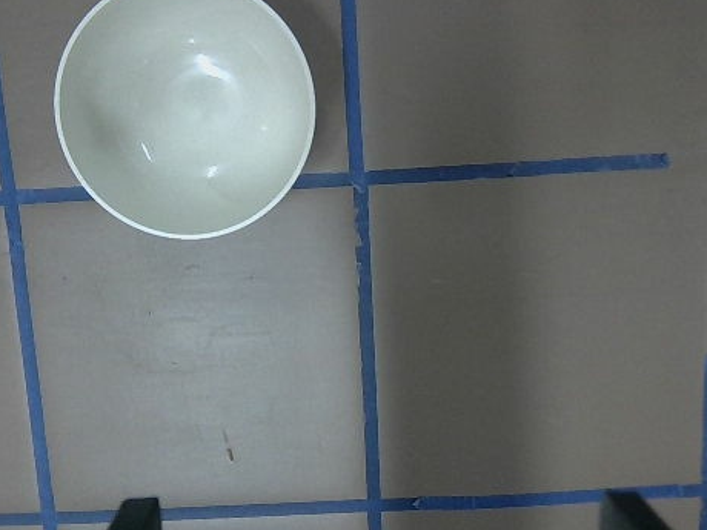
<question>Estimate depth: the bowl @ (185,106). I need it in centimeters.</question>
<answer>roughly 46.9 centimeters</answer>
<question>Kindly provide the distance between the bowl @ (185,106) and the surface at (211,440). I need it in centimeters.</question>
<answer>roughly 23.8 centimeters</answer>
<question>Say the depth of the surface at (604,198). I need it in centimeters.</question>
<answer>roughly 49.0 centimeters</answer>
